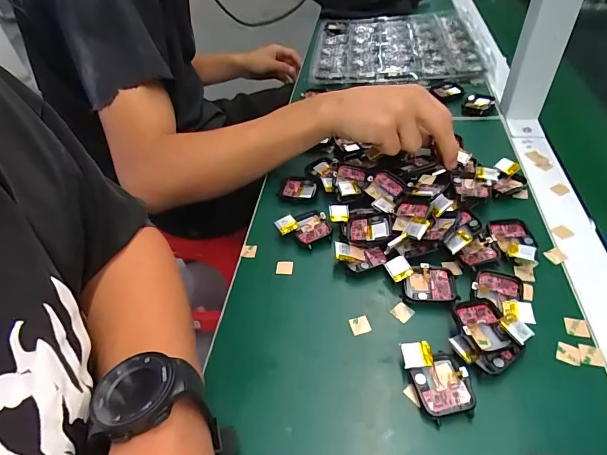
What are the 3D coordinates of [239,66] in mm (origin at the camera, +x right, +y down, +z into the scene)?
(-145, -369, 891)

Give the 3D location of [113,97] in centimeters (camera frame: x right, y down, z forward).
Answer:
(-22.5, -15.4, 46.2)

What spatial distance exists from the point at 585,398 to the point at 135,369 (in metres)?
0.295

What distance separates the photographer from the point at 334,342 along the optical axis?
317 millimetres

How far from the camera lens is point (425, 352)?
11.37 inches

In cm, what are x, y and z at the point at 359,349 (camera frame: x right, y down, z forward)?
(4.5, 9.8, 31.3)

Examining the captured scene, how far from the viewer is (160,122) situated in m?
0.471

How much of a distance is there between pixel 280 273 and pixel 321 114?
0.582ft

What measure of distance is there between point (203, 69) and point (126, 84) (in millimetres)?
504

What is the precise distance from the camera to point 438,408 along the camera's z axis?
0.269m

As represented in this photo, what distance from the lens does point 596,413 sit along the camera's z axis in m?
0.262

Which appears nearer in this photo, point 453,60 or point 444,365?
point 444,365

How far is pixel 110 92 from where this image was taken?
1.516ft

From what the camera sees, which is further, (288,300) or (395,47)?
(395,47)

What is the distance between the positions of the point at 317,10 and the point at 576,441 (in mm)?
945

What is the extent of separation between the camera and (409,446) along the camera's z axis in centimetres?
25.9

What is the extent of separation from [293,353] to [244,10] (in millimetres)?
723

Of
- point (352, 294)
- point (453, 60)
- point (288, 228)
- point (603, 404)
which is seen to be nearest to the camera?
point (603, 404)

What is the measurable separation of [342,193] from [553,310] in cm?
21.4

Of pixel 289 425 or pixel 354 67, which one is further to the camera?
pixel 354 67

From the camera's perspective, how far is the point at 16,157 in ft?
0.684

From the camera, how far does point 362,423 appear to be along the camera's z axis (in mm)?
270

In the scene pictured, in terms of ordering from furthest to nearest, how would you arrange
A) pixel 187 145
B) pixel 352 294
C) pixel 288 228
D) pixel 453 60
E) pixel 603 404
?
pixel 453 60 → pixel 187 145 → pixel 288 228 → pixel 352 294 → pixel 603 404
